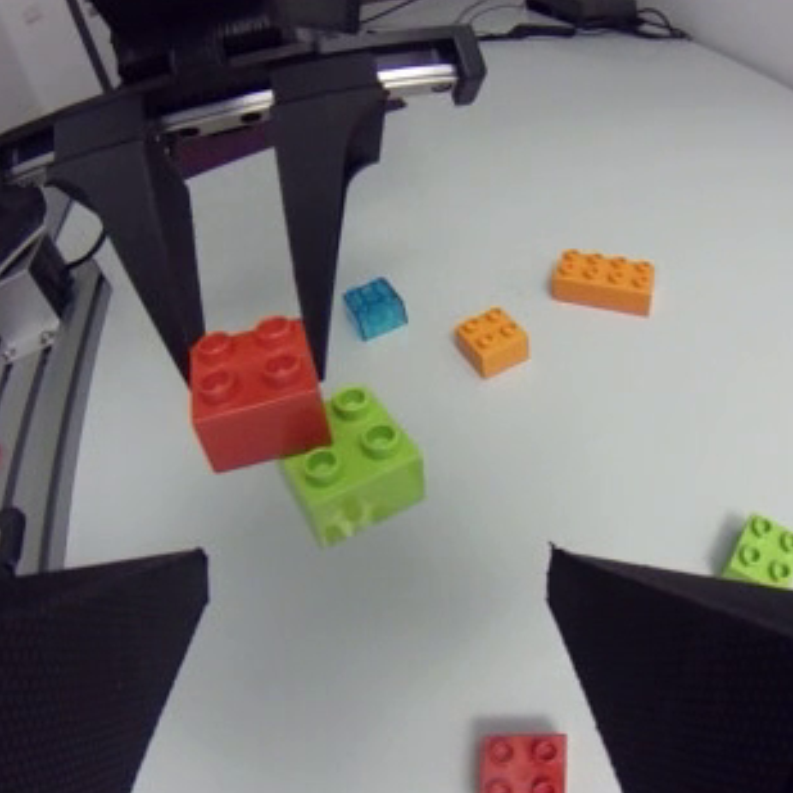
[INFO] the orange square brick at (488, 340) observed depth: 32.4 cm
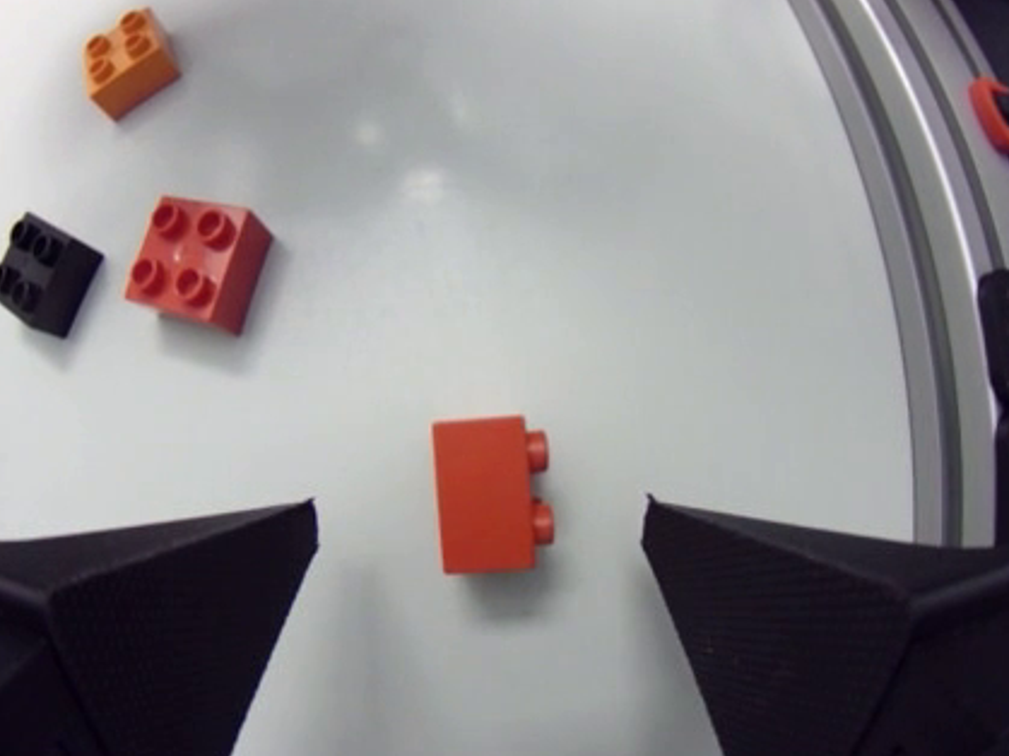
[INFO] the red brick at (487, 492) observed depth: 10.7 cm
